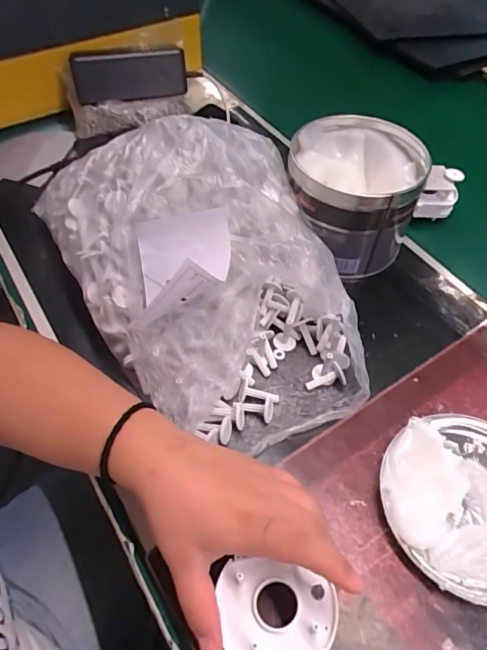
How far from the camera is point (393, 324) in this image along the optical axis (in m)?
0.436

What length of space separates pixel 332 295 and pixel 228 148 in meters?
0.150

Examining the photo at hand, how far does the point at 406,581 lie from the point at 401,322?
22.1 centimetres

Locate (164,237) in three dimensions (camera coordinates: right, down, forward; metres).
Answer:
(-0.063, -0.070, 0.373)

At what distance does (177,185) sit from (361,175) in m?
0.211

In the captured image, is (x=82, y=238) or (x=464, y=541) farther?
(x=82, y=238)

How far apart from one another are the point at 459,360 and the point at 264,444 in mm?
194

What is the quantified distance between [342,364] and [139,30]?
49.2 cm

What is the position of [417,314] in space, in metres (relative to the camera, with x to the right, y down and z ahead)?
(0.166, -0.010, 0.444)

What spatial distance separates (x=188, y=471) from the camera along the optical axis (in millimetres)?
280

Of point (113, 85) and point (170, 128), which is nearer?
point (170, 128)

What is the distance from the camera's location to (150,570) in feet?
0.998

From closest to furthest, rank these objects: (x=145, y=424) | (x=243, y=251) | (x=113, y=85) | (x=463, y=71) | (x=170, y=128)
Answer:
1. (x=145, y=424)
2. (x=243, y=251)
3. (x=170, y=128)
4. (x=113, y=85)
5. (x=463, y=71)

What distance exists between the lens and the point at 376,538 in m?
0.321

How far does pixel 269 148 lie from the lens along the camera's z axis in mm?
439

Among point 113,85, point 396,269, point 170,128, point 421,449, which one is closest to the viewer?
point 421,449

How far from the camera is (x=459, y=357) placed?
1.361 feet

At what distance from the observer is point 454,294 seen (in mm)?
462

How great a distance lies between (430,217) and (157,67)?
1.196ft

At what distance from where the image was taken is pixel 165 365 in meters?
0.366

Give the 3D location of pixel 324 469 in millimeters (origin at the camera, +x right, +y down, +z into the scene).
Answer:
(61, 108, 349)

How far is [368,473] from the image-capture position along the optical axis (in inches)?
13.78
